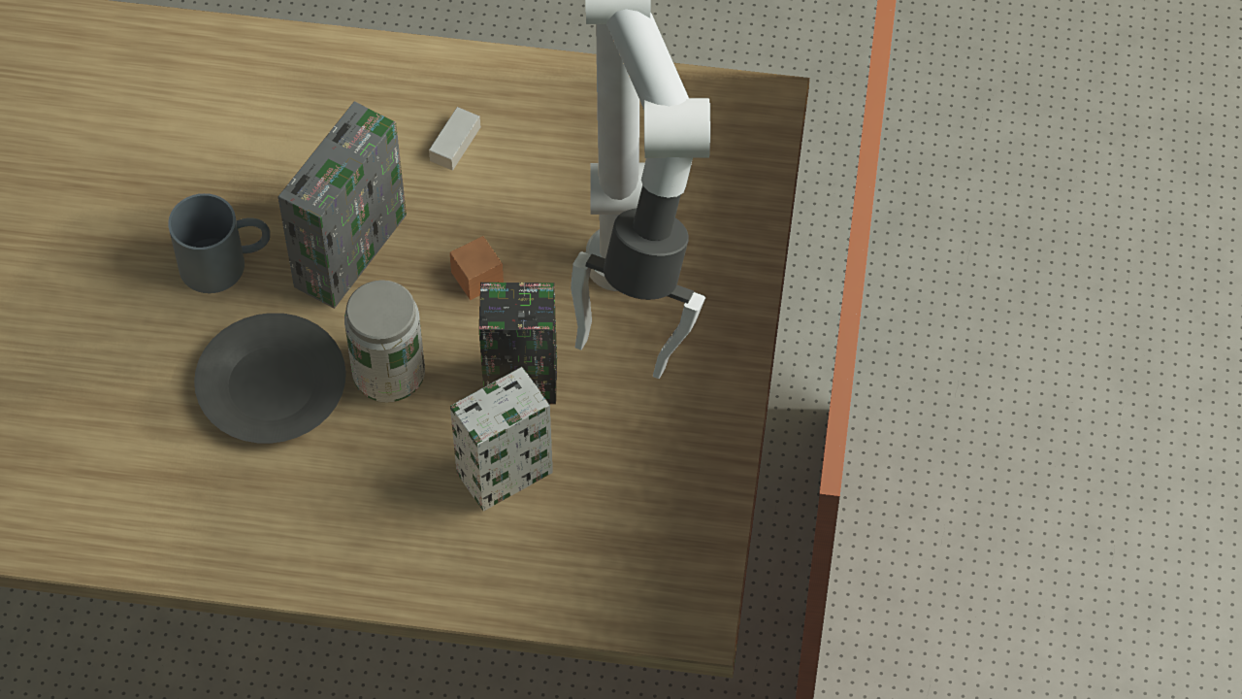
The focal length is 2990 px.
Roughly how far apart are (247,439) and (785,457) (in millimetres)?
1174

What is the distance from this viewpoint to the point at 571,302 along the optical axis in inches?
140.36

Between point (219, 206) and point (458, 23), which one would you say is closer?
point (219, 206)

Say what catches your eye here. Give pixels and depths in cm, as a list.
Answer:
- cube (475, 266): 353.7 cm

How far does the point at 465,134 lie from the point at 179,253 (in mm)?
389

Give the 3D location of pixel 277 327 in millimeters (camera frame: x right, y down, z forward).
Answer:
(-406, -26, 3532)

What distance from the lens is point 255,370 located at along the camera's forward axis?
351.3 centimetres

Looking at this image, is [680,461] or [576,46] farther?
[576,46]

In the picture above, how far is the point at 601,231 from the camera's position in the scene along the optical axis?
11.521 feet

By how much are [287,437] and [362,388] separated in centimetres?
10.5

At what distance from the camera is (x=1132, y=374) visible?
4482 mm

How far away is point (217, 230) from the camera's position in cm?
359.2

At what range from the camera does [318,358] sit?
138.35 inches

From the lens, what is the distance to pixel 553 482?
11.286ft

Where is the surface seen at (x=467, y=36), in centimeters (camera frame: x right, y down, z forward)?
(-24.8, -50.4, 480.8)

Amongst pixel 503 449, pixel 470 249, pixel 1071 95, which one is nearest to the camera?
pixel 503 449

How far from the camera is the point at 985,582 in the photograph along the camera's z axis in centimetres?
430.3

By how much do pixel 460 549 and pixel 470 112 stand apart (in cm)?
60.8
